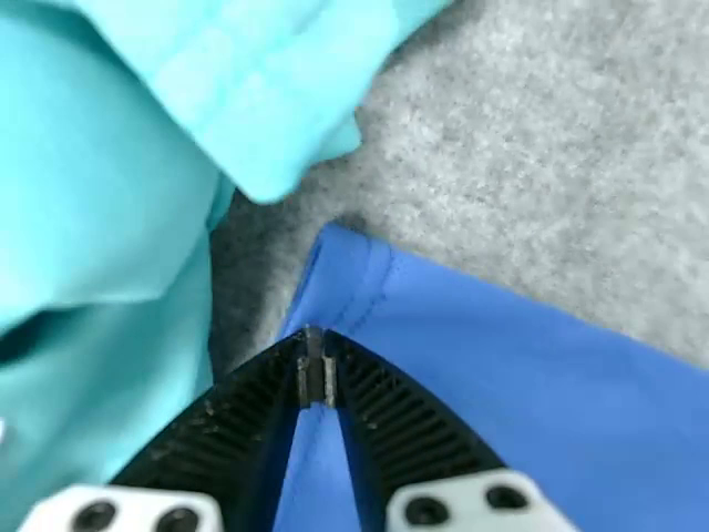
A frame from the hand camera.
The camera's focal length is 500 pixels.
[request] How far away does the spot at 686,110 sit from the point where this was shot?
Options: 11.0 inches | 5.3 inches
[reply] 5.3 inches
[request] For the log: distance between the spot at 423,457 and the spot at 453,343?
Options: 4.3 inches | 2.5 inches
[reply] 2.5 inches
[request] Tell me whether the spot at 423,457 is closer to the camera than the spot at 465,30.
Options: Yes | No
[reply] Yes
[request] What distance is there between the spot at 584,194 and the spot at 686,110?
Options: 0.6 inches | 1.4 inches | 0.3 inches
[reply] 1.4 inches
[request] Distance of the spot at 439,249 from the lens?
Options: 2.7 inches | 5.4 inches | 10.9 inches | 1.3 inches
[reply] 5.4 inches
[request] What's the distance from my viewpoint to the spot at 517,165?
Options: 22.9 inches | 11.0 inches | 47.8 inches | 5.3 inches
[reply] 5.3 inches
